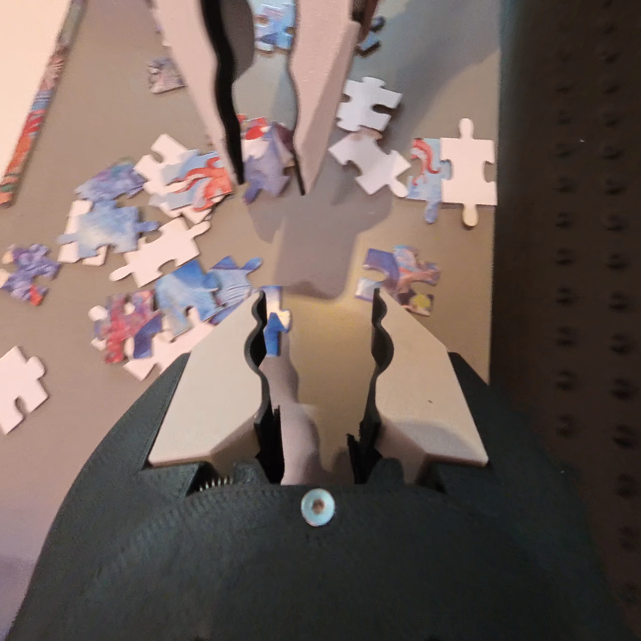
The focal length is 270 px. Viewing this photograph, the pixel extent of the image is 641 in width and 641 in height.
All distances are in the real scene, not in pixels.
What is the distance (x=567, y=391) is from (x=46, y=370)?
12.22 inches

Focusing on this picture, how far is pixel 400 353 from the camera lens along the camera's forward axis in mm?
90

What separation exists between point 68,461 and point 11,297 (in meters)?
0.126

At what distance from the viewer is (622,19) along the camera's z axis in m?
0.163

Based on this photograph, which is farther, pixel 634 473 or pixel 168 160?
pixel 168 160

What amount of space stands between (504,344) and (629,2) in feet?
0.742

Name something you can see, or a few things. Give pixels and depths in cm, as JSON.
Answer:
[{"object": "grey table", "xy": [312, 347], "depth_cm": 16.8}]

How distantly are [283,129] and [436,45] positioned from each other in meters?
0.129

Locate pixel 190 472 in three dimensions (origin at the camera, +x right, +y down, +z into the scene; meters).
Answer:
(-0.028, 0.033, 0.058)

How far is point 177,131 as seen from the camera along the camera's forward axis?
0.680 ft

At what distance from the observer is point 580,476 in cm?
12.4

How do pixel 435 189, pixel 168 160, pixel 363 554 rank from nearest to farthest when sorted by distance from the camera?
1. pixel 363 554
2. pixel 435 189
3. pixel 168 160

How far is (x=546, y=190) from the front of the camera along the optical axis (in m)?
0.151

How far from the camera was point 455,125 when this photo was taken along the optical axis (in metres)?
0.185

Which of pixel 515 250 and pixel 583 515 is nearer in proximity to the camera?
pixel 583 515

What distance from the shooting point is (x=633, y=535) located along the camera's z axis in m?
0.118

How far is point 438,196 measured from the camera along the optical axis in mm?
177

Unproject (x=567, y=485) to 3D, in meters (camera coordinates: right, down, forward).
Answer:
(0.114, 0.076, 0.124)
